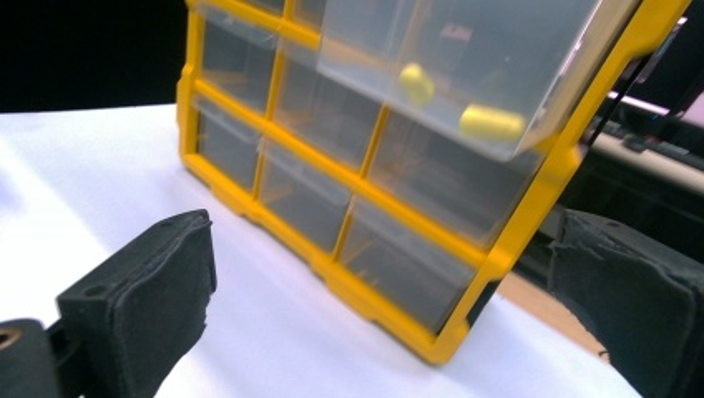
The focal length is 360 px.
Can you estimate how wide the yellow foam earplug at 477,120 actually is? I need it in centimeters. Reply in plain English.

A gripper closing on the yellow foam earplug at 477,120 needs an opening of about 1.2 centimeters.

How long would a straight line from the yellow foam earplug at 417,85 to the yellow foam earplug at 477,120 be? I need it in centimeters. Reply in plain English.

The direct distance between the yellow foam earplug at 417,85 and the yellow foam earplug at 477,120 works out to 3.2 centimeters.

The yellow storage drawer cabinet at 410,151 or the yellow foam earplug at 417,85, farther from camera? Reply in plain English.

Between the yellow storage drawer cabinet at 410,151 and the yellow foam earplug at 417,85, the object deeper in the scene is the yellow storage drawer cabinet.

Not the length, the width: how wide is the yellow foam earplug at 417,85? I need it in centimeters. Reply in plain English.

The physical width of the yellow foam earplug at 417,85 comes out to 1.1 centimeters.

